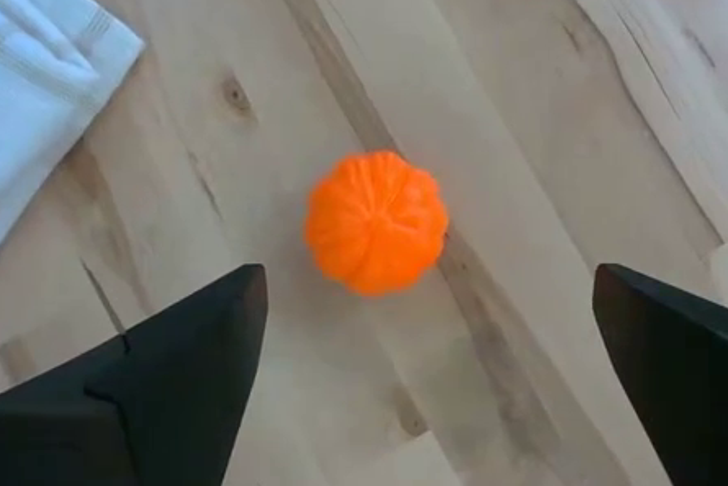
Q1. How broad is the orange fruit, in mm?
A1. About 51 millimetres

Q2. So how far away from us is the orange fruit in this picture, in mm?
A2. About 179 millimetres

